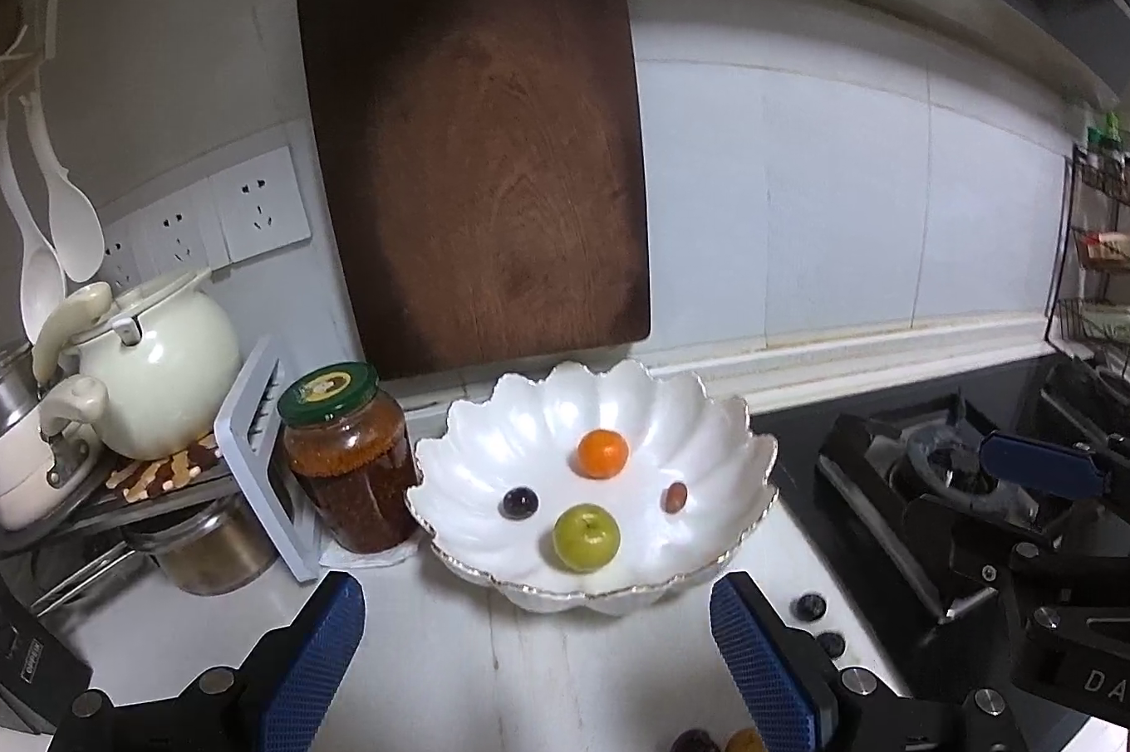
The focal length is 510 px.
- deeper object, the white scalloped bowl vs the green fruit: white scalloped bowl
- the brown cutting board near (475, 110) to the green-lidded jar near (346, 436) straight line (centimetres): 27.1
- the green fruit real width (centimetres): 4.6
